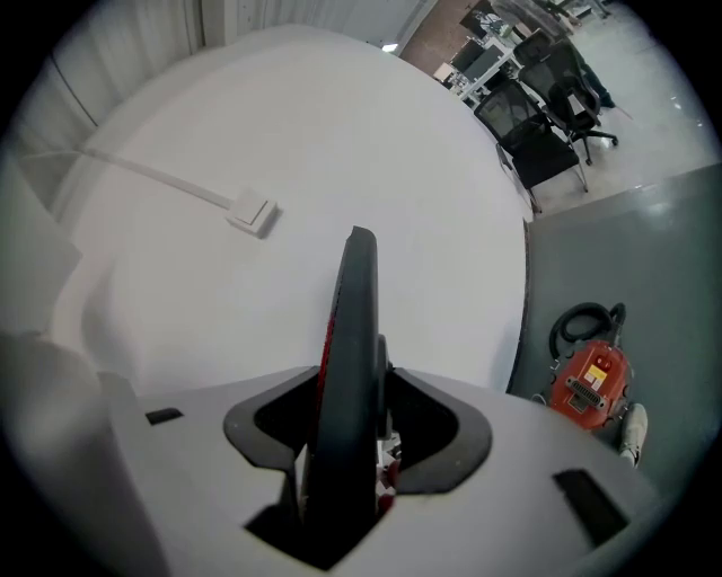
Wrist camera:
* **depth gap point (505,204) vs point (231,248):** 48.5 centimeters
* **depth excess of point (446,160) over point (397,139):** 9.0 centimeters
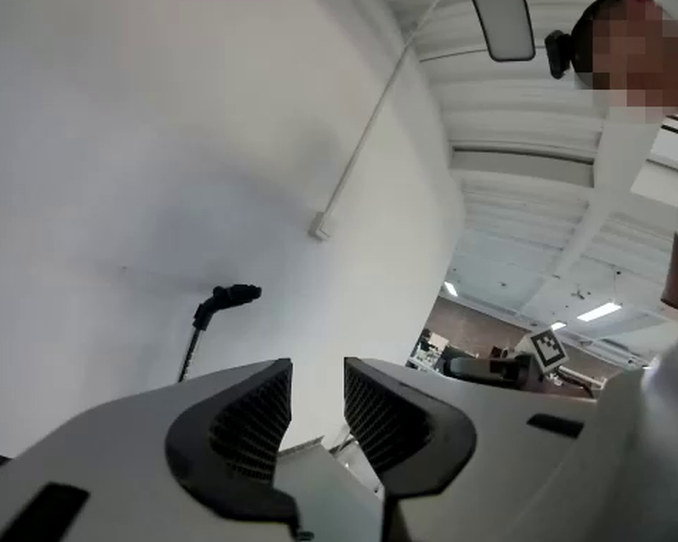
* **depth gap point (267,231) vs point (188,134):** 25.6 centimeters
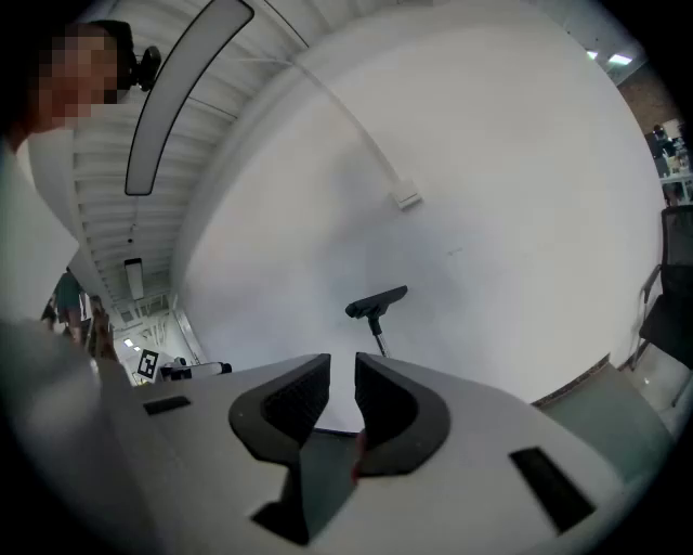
* **depth gap point (236,308) vs point (350,338):** 37.8 centimeters
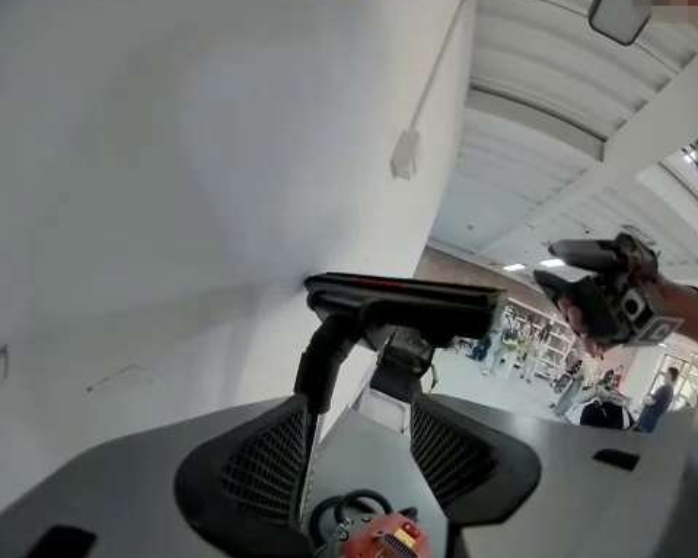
* **depth gap point (519,219) vs point (223,245):** 266.3 centimeters
